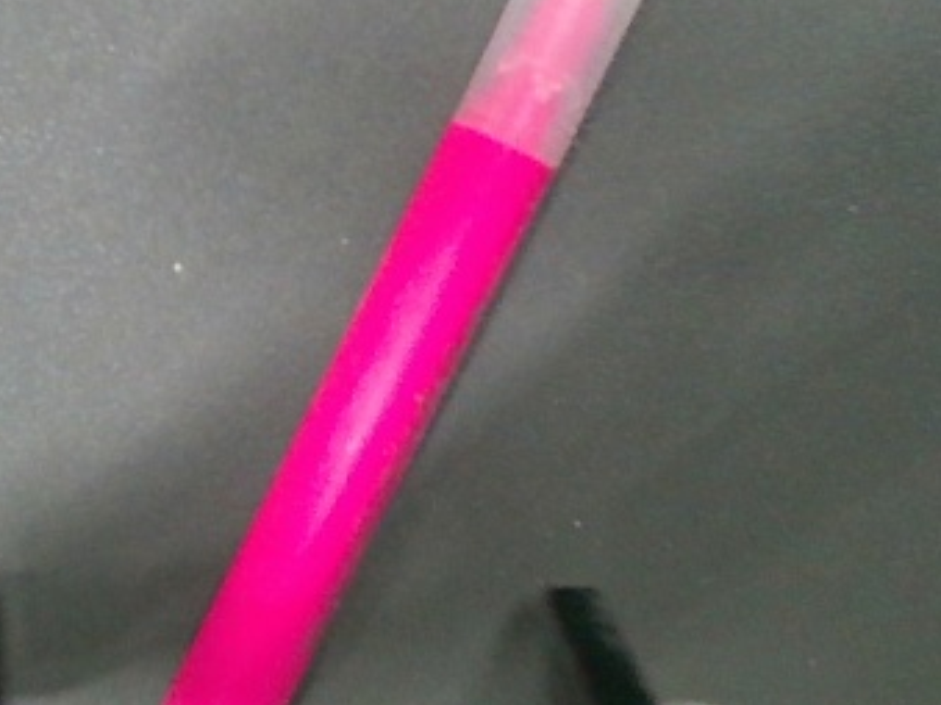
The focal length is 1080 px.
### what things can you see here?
a bright pink pen-like stick with a translucent end, a dark grey surface with a few pale specks, and a blurry dark tip at the bottom.

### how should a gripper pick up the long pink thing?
grip it gently across its narrow width near the middle so it doesn't roll or tip.

### So how far away from us is the marker at (406, 381) in this picture?
Approximately 142 mm.

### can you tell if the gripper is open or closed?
it looks open, with a dark finger tip at the bottom and a sliver of something dark at the left edge, though most of it is out of view.

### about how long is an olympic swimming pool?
50 metres

### How far left or right should I steer the arm to line up with the marker at (406, 381)?
Right by 19 mm.

